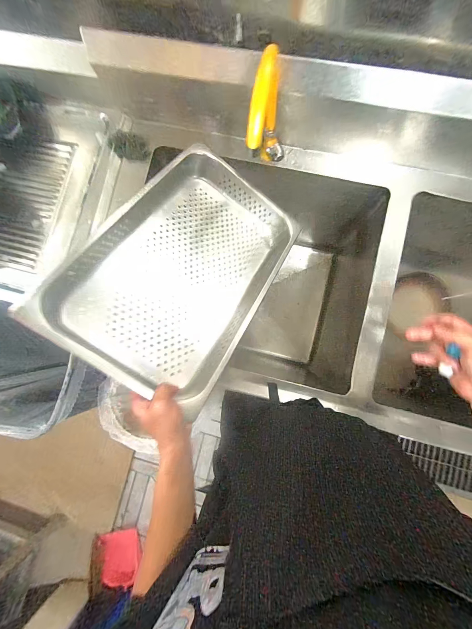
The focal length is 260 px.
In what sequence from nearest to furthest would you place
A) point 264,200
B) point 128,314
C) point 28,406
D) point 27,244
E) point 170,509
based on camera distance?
point 170,509
point 128,314
point 264,200
point 27,244
point 28,406

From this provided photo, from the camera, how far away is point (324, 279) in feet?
3.620

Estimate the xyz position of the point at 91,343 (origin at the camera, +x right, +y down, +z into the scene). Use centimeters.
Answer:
(-25.4, 5.0, 46.8)

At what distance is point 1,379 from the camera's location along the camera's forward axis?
0.954 m

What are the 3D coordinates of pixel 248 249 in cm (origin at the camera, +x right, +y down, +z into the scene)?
(3.1, -16.2, 65.3)

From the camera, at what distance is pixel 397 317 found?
3.610 feet

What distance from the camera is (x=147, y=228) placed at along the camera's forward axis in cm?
55.5

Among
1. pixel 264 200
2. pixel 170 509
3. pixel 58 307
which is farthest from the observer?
pixel 264 200

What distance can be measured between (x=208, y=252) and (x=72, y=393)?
59.9 centimetres

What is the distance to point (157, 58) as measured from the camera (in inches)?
23.20

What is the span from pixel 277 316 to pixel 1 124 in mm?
1104

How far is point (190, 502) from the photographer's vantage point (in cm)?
40.5

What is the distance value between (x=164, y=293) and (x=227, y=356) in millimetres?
182

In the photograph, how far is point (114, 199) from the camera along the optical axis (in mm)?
699

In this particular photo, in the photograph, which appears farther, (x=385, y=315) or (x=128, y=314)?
(x=385, y=315)

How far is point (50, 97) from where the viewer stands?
729 millimetres

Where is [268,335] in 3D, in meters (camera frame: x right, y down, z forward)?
(0.148, 0.094, 1.217)

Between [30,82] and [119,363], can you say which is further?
[30,82]

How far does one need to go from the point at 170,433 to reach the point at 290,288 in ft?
2.924

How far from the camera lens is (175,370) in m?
0.512

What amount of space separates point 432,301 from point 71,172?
1.281m

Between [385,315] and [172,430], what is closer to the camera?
[172,430]

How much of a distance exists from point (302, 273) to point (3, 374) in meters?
1.205
